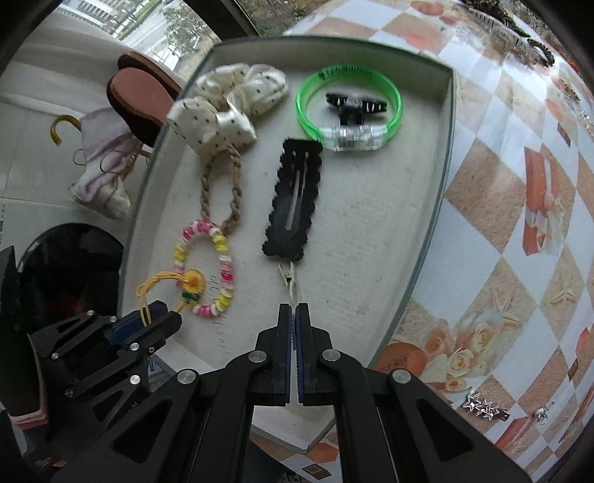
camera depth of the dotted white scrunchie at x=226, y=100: 14.1 cm.
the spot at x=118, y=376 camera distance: 9.4 cm.
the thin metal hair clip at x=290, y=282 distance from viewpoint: 14.8 cm.
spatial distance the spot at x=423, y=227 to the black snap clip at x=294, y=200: 8.5 cm.
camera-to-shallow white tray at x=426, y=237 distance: 10.1 cm.
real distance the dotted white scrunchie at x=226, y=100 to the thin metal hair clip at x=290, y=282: 14.5 cm.
